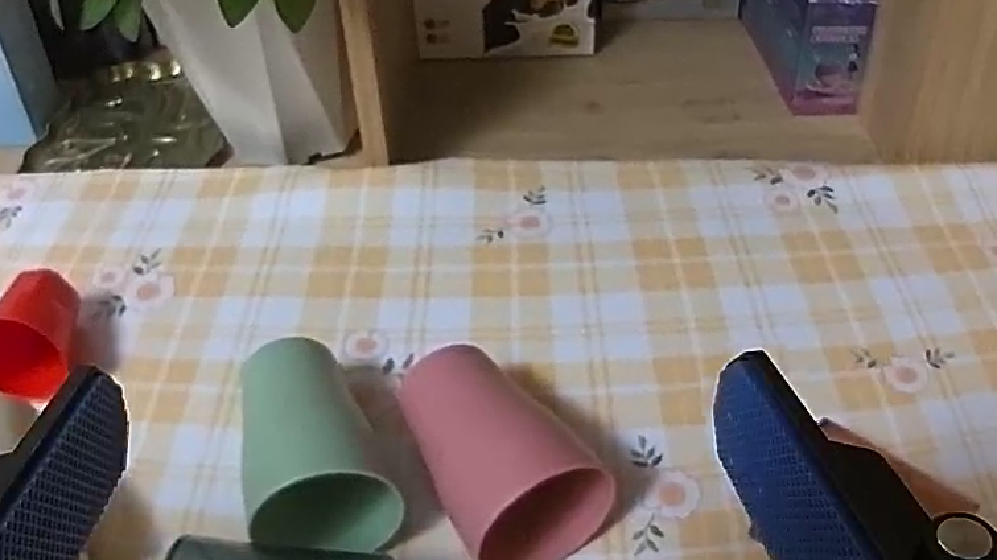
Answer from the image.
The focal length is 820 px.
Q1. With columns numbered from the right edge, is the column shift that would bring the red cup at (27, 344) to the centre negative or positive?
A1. negative

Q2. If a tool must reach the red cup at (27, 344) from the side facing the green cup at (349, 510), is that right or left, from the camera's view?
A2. right

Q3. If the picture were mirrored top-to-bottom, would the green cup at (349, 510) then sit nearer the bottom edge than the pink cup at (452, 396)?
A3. no

